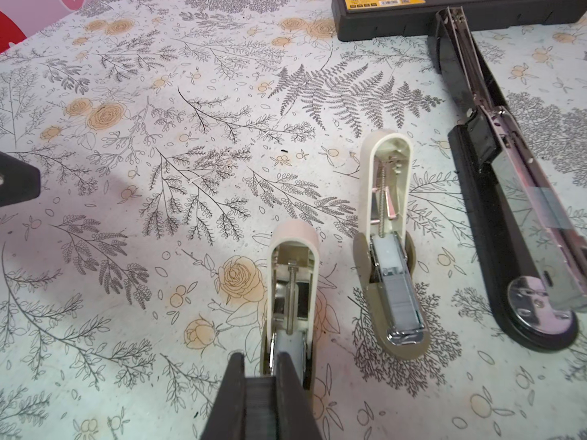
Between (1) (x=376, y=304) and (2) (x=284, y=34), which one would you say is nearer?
(1) (x=376, y=304)

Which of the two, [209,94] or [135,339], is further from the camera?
[209,94]

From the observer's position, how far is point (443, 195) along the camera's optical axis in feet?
0.685

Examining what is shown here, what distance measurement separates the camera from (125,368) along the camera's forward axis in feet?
0.485

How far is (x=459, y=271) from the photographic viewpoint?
0.181 metres

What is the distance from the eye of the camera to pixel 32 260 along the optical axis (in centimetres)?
17.8

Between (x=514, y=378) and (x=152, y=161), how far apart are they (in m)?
0.276

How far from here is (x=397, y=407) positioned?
14.5 cm

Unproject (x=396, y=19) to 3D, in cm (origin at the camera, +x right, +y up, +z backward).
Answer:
(10.7, 19.9, -29.7)

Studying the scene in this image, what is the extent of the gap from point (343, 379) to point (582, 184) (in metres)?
0.212

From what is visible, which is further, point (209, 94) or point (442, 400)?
point (209, 94)

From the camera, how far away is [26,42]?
1.088ft

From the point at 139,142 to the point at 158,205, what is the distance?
75 millimetres

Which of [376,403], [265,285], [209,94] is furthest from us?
[209,94]

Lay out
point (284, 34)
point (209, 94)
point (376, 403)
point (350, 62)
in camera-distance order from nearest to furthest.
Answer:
point (376, 403), point (209, 94), point (350, 62), point (284, 34)

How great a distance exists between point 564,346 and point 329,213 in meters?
0.135

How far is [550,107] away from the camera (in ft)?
0.833

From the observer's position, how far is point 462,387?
0.151m

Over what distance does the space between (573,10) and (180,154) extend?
0.416 metres

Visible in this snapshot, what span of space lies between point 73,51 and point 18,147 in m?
0.165

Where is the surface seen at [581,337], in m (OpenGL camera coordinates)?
(0.151, -0.058, -0.164)

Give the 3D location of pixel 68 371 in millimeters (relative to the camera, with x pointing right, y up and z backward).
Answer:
(-133, -84, -146)

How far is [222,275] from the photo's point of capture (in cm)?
17.7
